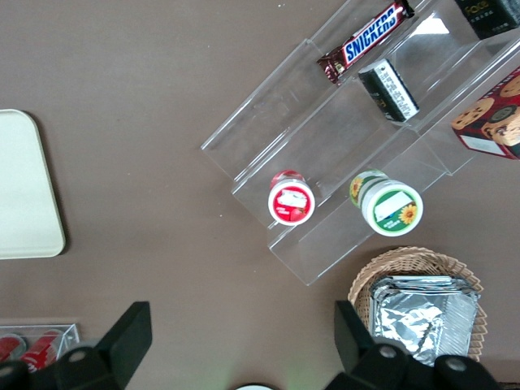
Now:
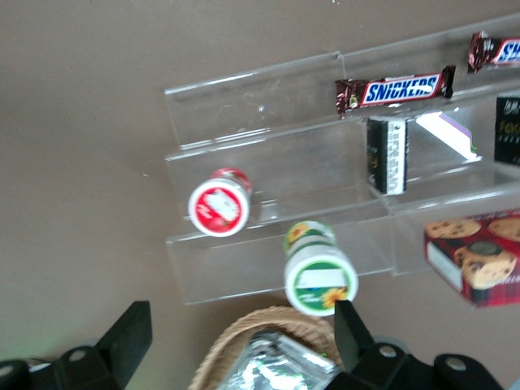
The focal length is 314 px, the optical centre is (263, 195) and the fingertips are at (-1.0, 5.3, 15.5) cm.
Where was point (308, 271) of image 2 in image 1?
[378, 206]
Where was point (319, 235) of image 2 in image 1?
[373, 178]
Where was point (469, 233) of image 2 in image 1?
[486, 109]
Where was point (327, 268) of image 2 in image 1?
[390, 196]
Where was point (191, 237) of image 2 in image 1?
[284, 234]
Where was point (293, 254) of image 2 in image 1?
[362, 202]
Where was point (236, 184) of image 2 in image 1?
[292, 179]
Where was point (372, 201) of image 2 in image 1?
[399, 131]
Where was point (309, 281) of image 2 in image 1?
[383, 212]
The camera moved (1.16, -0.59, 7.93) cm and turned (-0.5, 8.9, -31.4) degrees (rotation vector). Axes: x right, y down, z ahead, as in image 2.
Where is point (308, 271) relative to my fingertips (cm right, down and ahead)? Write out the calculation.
Match in image 1: (378, 206)
Lens distortion: small
Corrected for the turn = (378, 206) rotated by (0.5, -8.9, 31.4) degrees = (307, 246)
Parallax in y = 246 - 271 = -25 px
Pixels from centre = 246 - 195 = 51 px
Depth = (focal length × move down - pixels from centre × move ahead) / parallax = (314 × (-0.59) - 51 × 7.93) / (-25) = (-185.26 - 404.43) / (-25) = -589.69 / (-25) = 23.6 cm
Right of the camera = (x - centre x) × depth / focal length = (308 - 263) × 23.6 / 314 = 3.4 cm
Down from the camera = (y - centre y) × depth / focal length = (271 - 195) × 23.6 / 314 = 5.7 cm
Offset = (right, down, depth) - fingertips = (3.4, 5.7, 23.6) - (-1.0, 5.3, 15.5) = (4.4, 0.4, 8.1) cm
Between the fingers? no
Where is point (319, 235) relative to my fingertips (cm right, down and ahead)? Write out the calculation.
Match in image 1: (373, 178)
Lens distortion: small
Corrected for the turn = (373, 178) rotated by (0.5, -8.9, 31.4) degrees = (317, 221)
Parallax in y = 221 - 235 = -14 px
Pixels from centre = 221 - 195 = 26 px
Depth = (focal length × move down - pixels from centre × move ahead) / parallax = (314 × (-0.59) - 26 × 7.93) / (-14) = (-185.26 - 206.18) / (-14) = -391.44 / (-14) = 28.0 cm
Right of the camera = (x - centre x) × depth / focal length = (319 - 263) × 28.0 / 314 = 5.0 cm
Down from the camera = (y - centre y) × depth / focal length = (235 - 195) × 28.0 / 314 = 3.6 cm
Offset = (right, down, depth) - fingertips = (5.0, 3.6, 28.0) - (-1.0, 5.3, 15.5) = (6.0, -1.7, 12.5) cm
Between the fingers? no
